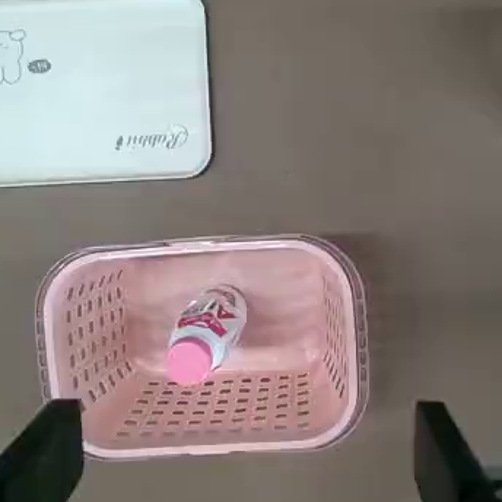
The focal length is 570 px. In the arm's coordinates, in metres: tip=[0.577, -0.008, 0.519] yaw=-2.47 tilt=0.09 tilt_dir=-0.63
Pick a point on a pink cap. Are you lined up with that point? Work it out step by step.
Pink cap: pixel (190, 355)
Where the gripper would land: (293, 249)
Offset right in the image ≈ -0.082 m
Offset up in the image ≈ -0.073 m
Image right, in the arm's axes = (cos(yaw), sin(yaw)) = (cos(-2.47), sin(-2.47)) = (-0.783, -0.622)
Image up, in the arm's axes = (-sin(yaw), cos(yaw)) = (0.622, -0.783)
Move = offset right · image right + offset up · image up = -0.082 · (-0.783, -0.622) + (-0.073) · (0.622, -0.783) = (0.019, 0.108) m
Goal = tip + move = (0.577, -0.008) + (0.019, 0.108) = (0.596, 0.100) m
Distance to move = √(0.019² + 0.108²) = 0.110 m
Lined up (within 0.02 m)? 0.110 ≥ 0.02, so no
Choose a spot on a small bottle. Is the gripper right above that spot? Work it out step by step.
Small bottle: pixel (210, 326)
Where the gripper would land: (293, 249)
Offset right in the image ≈ -0.072 m
Offset up in the image ≈ -0.057 m
Image right, in the arm's axes = (cos(yaw), sin(yaw)) = (cos(-2.47), sin(-2.47)) = (-0.783, -0.622)
Image up, in the arm's axes = (-sin(yaw), cos(yaw)) = (0.622, -0.783)
Move = offset right · image right + offset up · image up = -0.072 · (-0.783, -0.622) + (-0.057) · (0.622, -0.783) = (0.021, 0.089) m
Goal = tip + move = (0.577, -0.008) + (0.021, 0.089) = (0.598, 0.081) m
Distance to move = √(0.021² + 0.089²) = 0.091 m
Lined up (within 0.02 m)? 0.091 ≥ 0.02, so no
